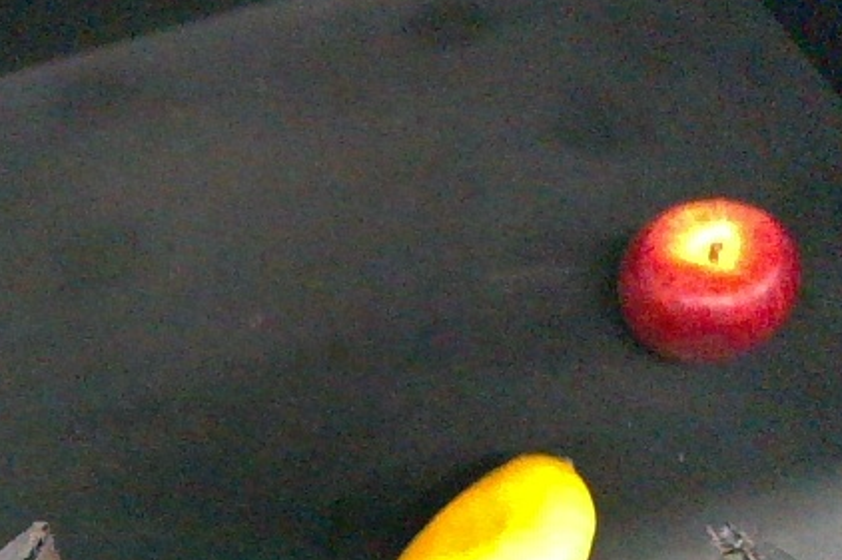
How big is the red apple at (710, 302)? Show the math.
True span ≈ 8.1 cm
Edges: (710, 198), (710, 359)
Span in the image = 359 − 198 = 161 px
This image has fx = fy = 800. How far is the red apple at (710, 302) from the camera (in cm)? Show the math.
Depth = focal length × true span ÷ span in the image = 800 × 8.1 ÷ 161 = 40.2 cm
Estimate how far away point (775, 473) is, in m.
0.382
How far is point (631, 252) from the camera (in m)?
0.413
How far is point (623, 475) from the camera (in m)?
0.395
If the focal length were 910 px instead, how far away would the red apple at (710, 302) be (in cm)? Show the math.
Depth = focal length × true span ÷ span in the image = 910 × 8.1 ÷ 161 = 45.8 cm
